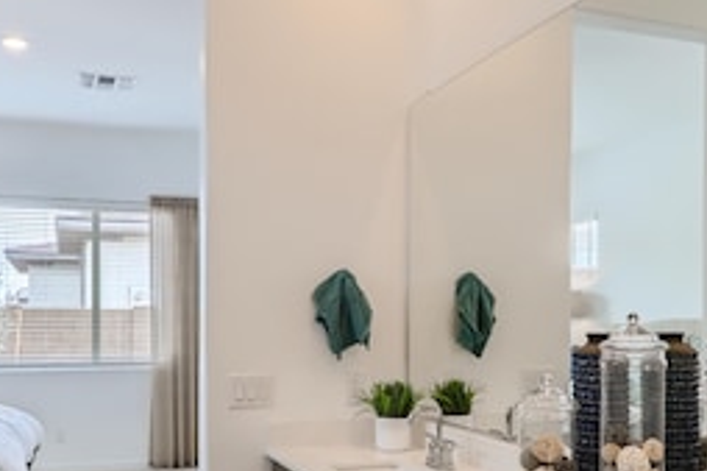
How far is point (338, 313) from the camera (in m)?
2.846
